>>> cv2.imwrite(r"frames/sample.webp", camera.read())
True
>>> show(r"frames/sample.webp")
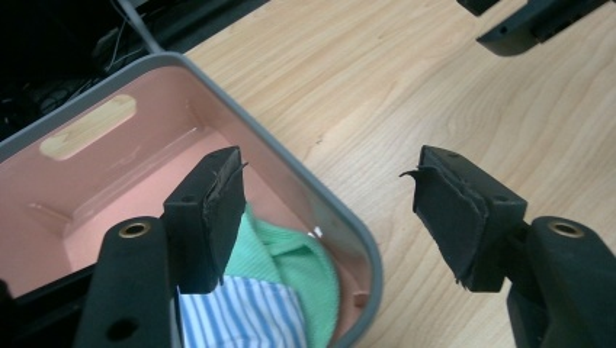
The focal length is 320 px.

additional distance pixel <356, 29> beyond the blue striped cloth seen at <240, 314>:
17.8 cm.
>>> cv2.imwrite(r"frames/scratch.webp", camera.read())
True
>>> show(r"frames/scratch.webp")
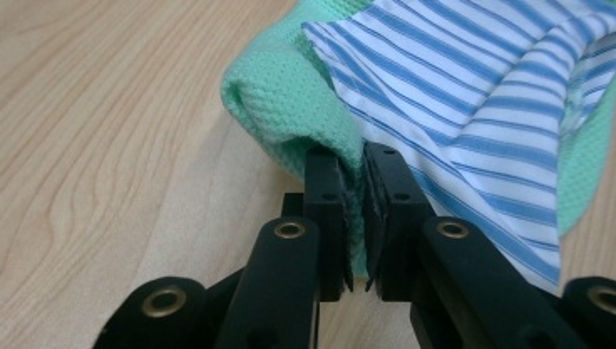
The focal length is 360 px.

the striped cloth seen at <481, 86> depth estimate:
12.9 cm.
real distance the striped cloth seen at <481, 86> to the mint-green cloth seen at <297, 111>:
7.6 cm.
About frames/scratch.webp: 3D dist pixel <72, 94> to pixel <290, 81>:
10.9 cm.
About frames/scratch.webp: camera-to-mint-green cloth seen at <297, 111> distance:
9.4 cm.
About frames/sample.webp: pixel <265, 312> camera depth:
20.0 cm.
